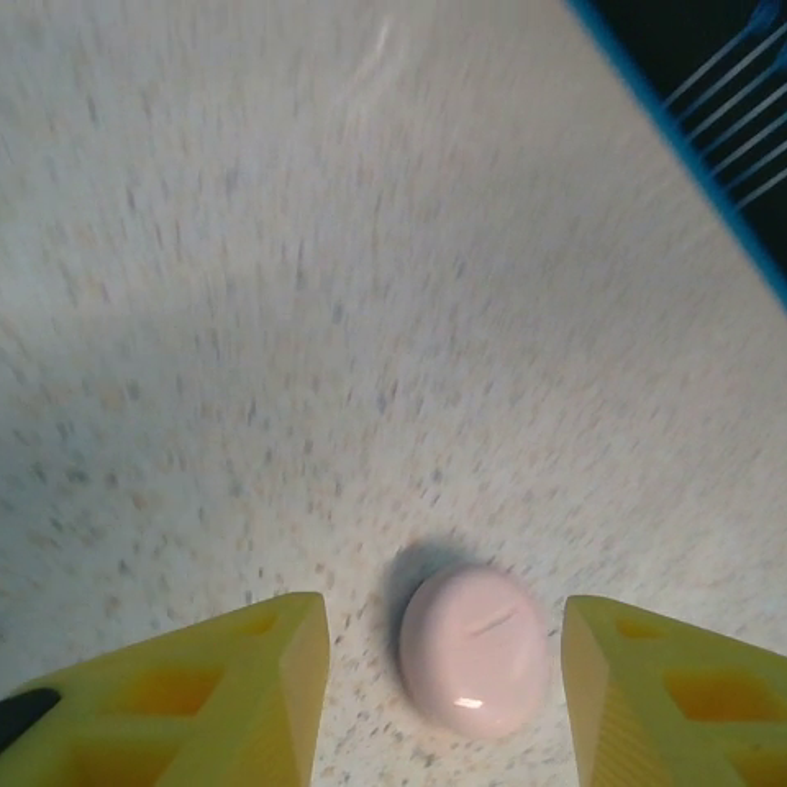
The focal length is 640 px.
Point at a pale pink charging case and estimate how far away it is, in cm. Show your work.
Pixel: (474, 655)
Edge pixels: (462, 567), (484, 736)
Span in pixels = √((484 − 462)² + (736 − 567)²) = 170 px
Real span ≈ 4.6 cm
Depth = focal length × real span / span in pixels = 640 × 4.6 / 170 = 17.3 cm
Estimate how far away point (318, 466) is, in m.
0.199
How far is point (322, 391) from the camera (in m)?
0.212
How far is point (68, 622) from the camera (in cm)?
14.4
